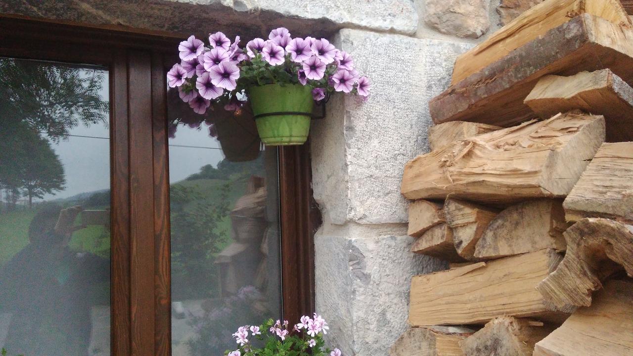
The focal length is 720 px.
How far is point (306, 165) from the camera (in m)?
1.90
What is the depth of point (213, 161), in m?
1.85
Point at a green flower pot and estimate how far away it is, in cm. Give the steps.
Location: (277, 108)
Opposite edges: (264, 85), (302, 144)
Size in the image = √((302 - 264)² + (144 - 85)²) = 70 px
Actual size ≈ 16.3 cm
Distance = focal length × actual size / size in the image = 720 × 16.3 / 70 = 167.7 cm
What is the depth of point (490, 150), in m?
1.47
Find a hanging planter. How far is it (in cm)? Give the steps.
Location: (266, 78)
Opposite edges: (169, 72), (368, 88)
Size in the image = √((368 - 169)² + (88 - 72)²) = 200 px
Actual size ≈ 45.8 cm
Distance = focal length × actual size / size in the image = 720 × 45.8 / 200 = 164.9 cm
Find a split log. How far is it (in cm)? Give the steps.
Location: (509, 161)
Opposite edges: (402, 186), (604, 139)
Size in the image = √((604 - 402)² + (186 - 139)²) = 207 px
Actual size ≈ 40.8 cm
Distance = focal length × actual size / size in the image = 720 × 40.8 / 207 = 141.9 cm
